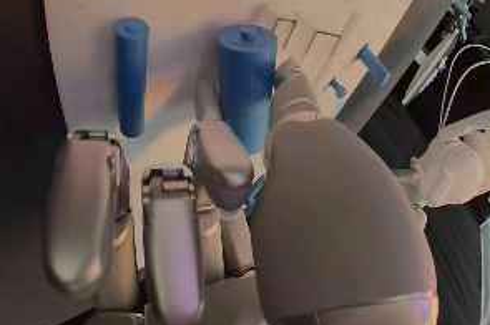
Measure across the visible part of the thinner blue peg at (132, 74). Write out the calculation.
Physical size ≈ 4.7 cm
Edge pixels: (132, 17), (132, 136)
Size in pixels = 136 − 17 = 119 px
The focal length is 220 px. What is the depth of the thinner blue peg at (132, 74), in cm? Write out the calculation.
Depth = focal length × physical size / size in pixels = 220 × 4.7 / 119 = 8.7 cm
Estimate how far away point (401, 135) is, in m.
1.87
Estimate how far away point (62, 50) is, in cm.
6.6
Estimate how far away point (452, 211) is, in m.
1.68
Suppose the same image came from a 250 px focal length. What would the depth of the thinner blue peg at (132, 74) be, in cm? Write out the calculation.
Depth = focal length × physical size / size in pixels = 250 × 4.7 / 119 = 9.9 cm
